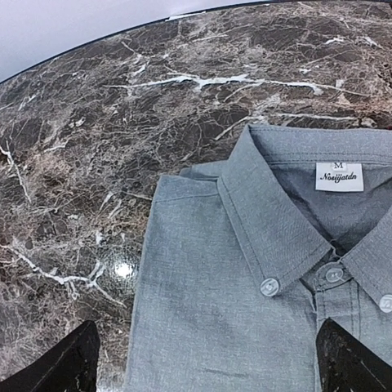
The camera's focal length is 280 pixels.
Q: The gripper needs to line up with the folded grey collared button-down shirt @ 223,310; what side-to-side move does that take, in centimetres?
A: right by 1.0 cm
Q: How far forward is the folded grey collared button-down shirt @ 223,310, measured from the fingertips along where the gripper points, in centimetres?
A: approx. 6.3 cm
